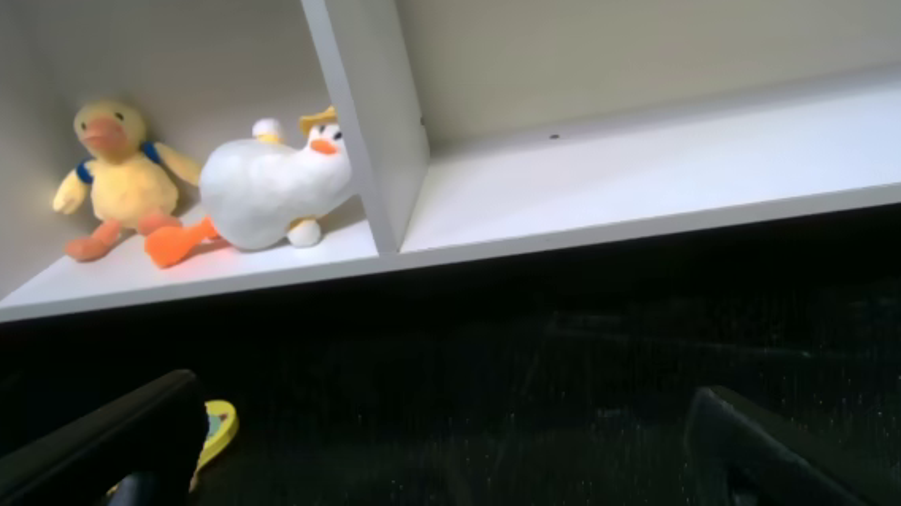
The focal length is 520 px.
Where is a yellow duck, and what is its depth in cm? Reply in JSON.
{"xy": [129, 181], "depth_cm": 42.5}
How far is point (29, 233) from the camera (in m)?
0.41
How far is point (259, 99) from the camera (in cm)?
44.7
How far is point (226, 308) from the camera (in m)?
0.47
